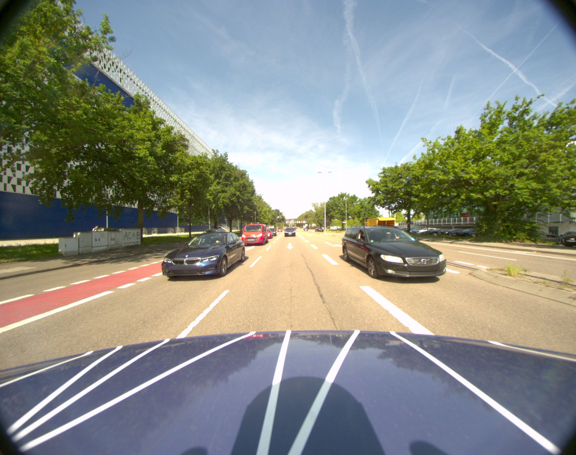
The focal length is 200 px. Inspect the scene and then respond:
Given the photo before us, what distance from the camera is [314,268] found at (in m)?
8.05

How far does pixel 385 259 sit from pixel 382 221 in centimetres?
2287

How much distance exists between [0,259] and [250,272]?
504 inches

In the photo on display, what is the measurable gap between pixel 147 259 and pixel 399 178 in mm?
33631

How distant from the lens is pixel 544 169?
45.8ft

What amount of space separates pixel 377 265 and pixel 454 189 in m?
22.7

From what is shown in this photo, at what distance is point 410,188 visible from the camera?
89.8ft

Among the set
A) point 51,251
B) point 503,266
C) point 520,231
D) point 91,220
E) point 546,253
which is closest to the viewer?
point 503,266

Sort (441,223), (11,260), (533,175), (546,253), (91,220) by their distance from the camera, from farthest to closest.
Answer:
(441,223) → (91,220) → (533,175) → (546,253) → (11,260)

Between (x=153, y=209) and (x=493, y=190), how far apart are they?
105ft

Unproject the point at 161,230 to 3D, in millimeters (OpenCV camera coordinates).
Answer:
(-27755, 78, 44064)

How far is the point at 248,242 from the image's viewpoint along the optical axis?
17.0m

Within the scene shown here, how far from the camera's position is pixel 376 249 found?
6.26m

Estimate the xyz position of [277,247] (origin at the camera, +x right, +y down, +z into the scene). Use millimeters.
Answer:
(-1016, 1456, 17048)

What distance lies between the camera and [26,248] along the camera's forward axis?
14518 millimetres

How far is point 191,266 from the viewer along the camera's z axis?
231 inches

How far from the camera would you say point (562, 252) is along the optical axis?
11.9 m

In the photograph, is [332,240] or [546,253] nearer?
[546,253]

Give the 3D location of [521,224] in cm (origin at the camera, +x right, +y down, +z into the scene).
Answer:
(2091, -43, 1824)

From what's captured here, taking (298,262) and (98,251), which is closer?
(298,262)

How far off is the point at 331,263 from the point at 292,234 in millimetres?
24862

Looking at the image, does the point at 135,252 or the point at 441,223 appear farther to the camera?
the point at 441,223

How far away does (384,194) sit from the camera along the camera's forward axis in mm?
29749
